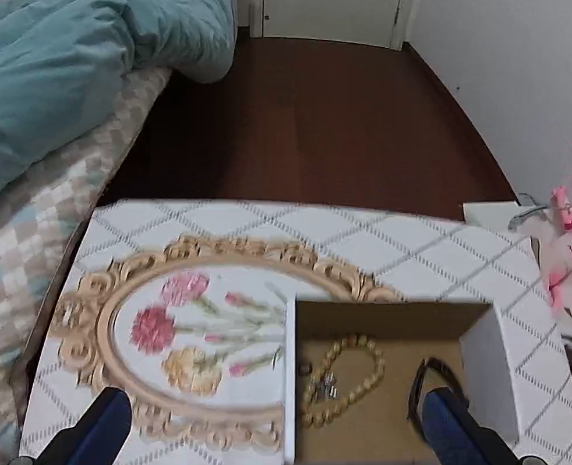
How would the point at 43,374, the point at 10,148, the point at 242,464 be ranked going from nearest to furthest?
the point at 242,464 < the point at 43,374 < the point at 10,148

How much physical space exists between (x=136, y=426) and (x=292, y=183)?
90.4 centimetres

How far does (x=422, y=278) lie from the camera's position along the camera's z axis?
0.355 m

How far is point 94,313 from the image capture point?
305 millimetres

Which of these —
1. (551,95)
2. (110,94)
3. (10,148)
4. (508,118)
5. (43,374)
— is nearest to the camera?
(43,374)

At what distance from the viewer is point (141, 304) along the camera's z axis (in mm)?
315

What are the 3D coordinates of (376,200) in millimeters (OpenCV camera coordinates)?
(275, -103, 1069)

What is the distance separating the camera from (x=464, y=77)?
132.2cm

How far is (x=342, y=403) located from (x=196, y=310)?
0.154 meters

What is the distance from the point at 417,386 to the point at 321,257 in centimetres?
15.9

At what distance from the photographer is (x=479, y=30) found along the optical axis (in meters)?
1.131

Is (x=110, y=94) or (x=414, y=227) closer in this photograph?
(x=414, y=227)

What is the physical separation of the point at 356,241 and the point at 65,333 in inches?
12.32

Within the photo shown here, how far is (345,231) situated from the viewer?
1.271 ft

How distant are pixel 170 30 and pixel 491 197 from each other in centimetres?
112.2

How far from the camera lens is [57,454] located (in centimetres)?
6.2

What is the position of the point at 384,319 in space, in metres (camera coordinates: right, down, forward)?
(0.081, 0.069, 0.277)

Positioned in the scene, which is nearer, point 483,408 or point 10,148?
point 483,408

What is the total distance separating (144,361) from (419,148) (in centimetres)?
125.2

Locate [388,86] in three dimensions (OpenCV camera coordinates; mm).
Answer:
(492, -721, 1597)

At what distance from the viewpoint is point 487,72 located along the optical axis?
113.7 cm

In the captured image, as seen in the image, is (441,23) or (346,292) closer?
(346,292)

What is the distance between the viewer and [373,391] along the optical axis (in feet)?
0.901
